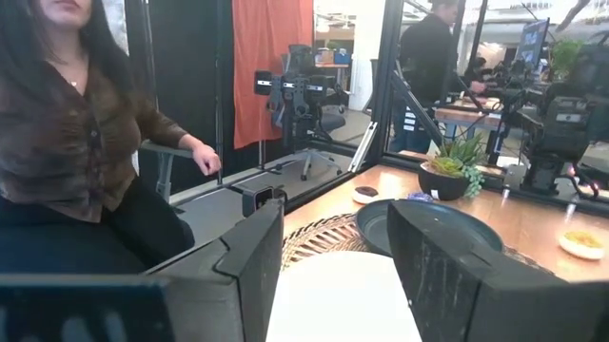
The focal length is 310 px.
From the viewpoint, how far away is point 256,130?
2908 millimetres

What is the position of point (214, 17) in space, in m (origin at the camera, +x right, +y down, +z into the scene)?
(-0.659, -1.131, 2.286)

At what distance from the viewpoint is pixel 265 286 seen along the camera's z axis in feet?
0.300

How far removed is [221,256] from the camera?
0.066 meters

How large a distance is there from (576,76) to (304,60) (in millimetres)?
605

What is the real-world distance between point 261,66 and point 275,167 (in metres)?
1.107

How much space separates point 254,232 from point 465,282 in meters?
0.049

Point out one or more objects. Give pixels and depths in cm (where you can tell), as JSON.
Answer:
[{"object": "seated person", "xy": [86, 142]}, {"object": "white plate", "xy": [343, 294], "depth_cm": 34.0}]

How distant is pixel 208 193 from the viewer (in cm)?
270.4

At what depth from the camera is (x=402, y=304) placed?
328 millimetres

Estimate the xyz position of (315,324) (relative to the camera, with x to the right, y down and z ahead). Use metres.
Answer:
(0.012, 0.152, 0.302)

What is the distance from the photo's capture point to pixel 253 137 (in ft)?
9.517

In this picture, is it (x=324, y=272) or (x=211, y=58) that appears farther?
(x=211, y=58)

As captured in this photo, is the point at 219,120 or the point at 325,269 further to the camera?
the point at 219,120

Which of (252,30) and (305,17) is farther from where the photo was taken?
(305,17)

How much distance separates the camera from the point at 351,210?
1.827ft

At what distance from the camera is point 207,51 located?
7.610 ft

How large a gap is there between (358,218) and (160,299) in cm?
43.6
